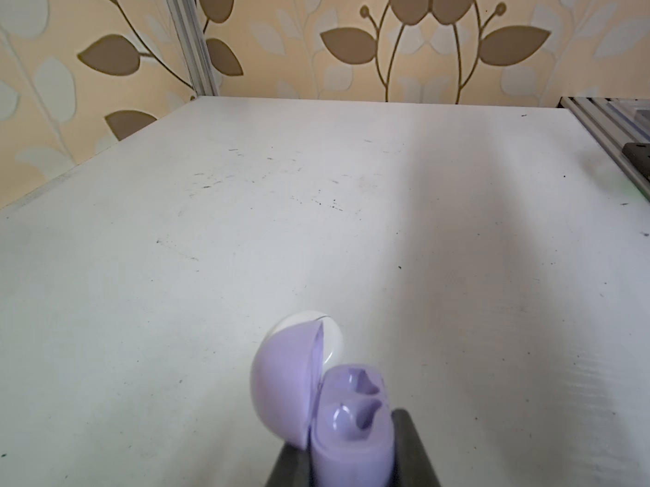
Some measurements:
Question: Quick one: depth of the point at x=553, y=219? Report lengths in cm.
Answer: 28.4 cm.

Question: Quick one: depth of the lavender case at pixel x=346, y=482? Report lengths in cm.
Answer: 6.6 cm.

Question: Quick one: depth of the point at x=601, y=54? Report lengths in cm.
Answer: 48.6 cm.

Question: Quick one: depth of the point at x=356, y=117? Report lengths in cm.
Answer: 52.4 cm.

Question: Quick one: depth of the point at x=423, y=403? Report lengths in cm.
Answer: 17.6 cm.

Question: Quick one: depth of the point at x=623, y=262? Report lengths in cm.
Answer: 23.6 cm.

